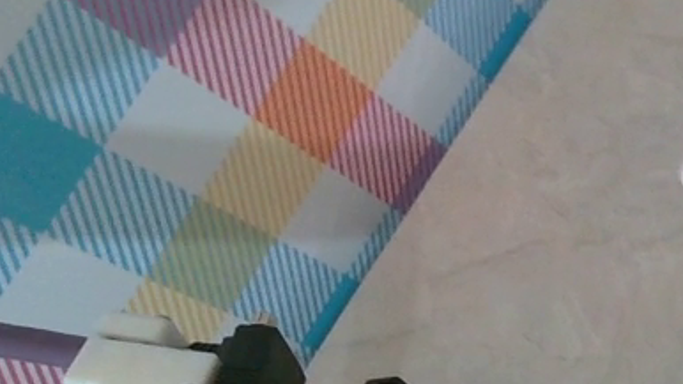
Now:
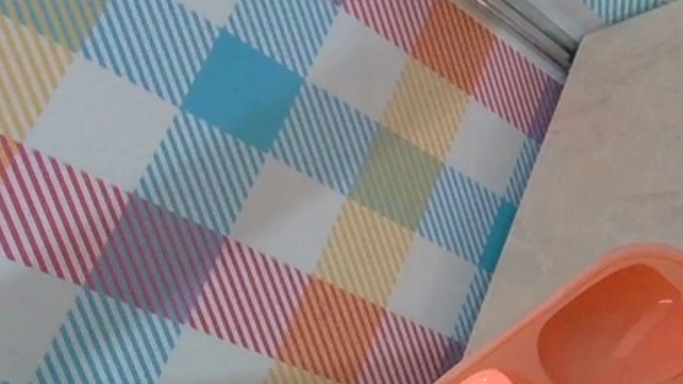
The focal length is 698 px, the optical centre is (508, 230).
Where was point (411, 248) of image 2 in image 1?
[413, 35]
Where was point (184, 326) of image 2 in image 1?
[162, 61]
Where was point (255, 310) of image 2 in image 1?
[239, 61]
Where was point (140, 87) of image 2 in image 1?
out of view
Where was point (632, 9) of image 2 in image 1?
out of view
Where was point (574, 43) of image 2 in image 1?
out of view
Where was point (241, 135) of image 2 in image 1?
out of view
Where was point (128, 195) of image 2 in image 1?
out of view
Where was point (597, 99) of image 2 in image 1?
out of view
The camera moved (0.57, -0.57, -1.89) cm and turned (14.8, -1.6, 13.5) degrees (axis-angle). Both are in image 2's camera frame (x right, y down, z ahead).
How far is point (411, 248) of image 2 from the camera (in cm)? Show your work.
In image 1: (413, 35)
Lens distortion: small
Corrected for the turn = (413, 35) rotated by (-14.8, 1.6, -13.5) degrees = (415, 243)
Shift in y = 243 - 248 = -5 px, too small to triangulate
Depth by eye ≈ 75.1 cm
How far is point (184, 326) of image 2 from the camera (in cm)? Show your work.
In image 1: (162, 61)
Lens distortion: small
Corrected for the turn = (162, 61) rotated by (-14.8, 1.6, -13.5) degrees = (182, 324)
Shift in x = 182 - 184 = -2 px, too small to triangulate
Depth by eye ≈ 61.5 cm
